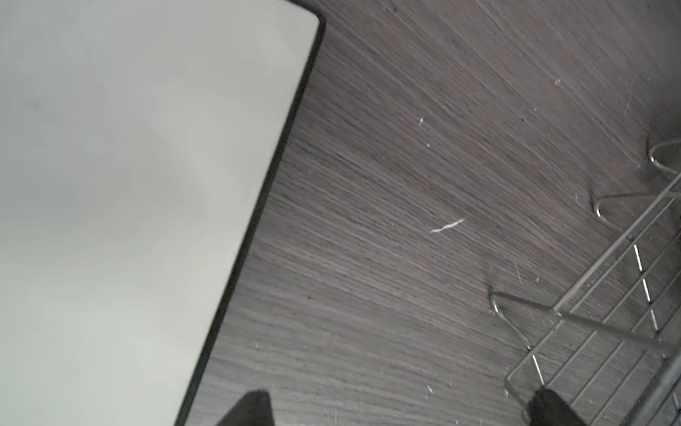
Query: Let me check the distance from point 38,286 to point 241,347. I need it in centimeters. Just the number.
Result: 7.2
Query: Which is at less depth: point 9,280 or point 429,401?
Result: point 9,280
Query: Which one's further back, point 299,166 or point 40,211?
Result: point 299,166
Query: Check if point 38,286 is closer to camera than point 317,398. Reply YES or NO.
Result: YES.
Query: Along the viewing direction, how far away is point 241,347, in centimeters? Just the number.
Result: 16.9
